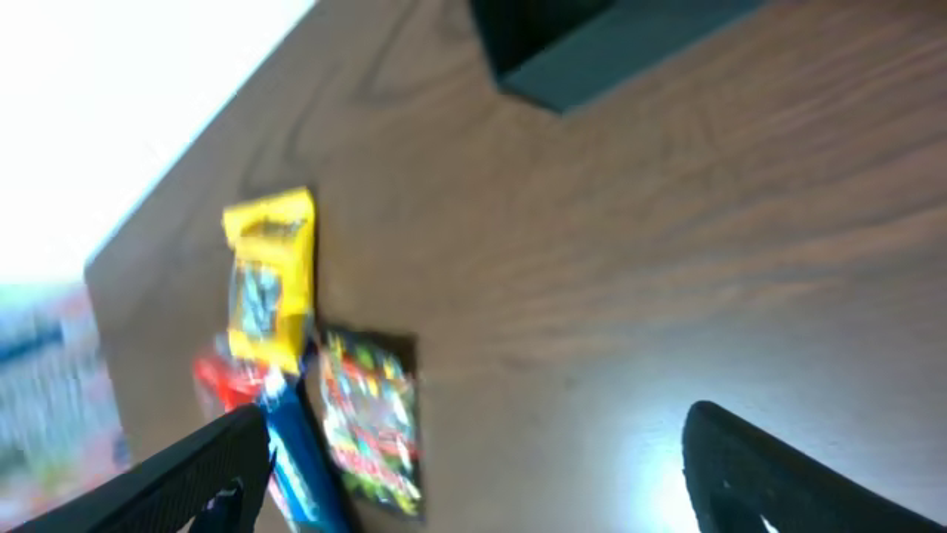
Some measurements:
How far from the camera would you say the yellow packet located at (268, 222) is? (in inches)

17.7

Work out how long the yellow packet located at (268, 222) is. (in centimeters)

15.6

